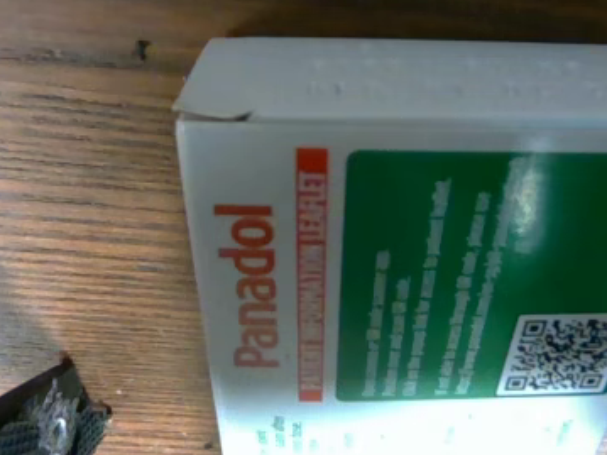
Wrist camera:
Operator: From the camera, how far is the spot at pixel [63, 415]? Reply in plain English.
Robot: Measured from the camera, the spot at pixel [63, 415] is 86 mm away.
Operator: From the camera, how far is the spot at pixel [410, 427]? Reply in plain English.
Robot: Measured from the camera, the spot at pixel [410, 427] is 69 mm away.
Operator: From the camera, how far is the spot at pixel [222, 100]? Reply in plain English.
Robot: Measured from the camera, the spot at pixel [222, 100] is 48 mm away.
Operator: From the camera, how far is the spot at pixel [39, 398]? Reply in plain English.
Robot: Measured from the camera, the spot at pixel [39, 398] is 82 mm away.
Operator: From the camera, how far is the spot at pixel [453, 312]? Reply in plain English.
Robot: Measured from the camera, the spot at pixel [453, 312] is 57 mm away.
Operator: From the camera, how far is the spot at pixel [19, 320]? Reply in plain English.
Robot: Measured from the camera, the spot at pixel [19, 320] is 94 mm away.
